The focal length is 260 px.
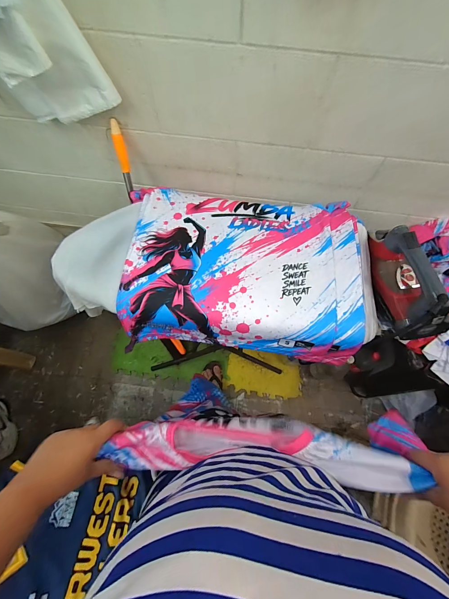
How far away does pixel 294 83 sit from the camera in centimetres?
55.6

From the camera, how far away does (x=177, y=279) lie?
593mm

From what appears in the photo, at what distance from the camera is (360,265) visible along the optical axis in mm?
607

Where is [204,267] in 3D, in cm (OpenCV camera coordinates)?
(-4.5, -7.4, 60.3)

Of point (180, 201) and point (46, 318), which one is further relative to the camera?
point (46, 318)

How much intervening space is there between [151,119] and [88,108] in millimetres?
148

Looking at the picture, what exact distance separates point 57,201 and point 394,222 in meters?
1.301

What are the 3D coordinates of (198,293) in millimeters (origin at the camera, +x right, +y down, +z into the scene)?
(-58, -15, 584)

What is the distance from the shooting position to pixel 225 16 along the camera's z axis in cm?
47.4

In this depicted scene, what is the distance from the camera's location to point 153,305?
0.588 metres

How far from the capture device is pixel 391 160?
2.253 ft

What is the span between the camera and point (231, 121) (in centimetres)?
64.9

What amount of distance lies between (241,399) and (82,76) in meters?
1.213

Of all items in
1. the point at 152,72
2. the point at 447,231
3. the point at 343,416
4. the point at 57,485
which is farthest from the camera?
the point at 343,416

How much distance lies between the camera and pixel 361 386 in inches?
46.79

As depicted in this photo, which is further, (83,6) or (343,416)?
(343,416)

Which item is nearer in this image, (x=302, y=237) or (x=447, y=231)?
(x=302, y=237)

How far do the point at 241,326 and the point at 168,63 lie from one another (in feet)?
1.987

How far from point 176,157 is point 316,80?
16.49 inches

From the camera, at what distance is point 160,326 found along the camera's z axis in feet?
2.043

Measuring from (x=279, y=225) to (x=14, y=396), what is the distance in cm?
134.2

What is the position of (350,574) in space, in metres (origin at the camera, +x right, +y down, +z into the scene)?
(0.082, 0.179, 0.173)

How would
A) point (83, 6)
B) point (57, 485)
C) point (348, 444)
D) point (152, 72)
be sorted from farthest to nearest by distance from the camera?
point (152, 72), point (83, 6), point (348, 444), point (57, 485)
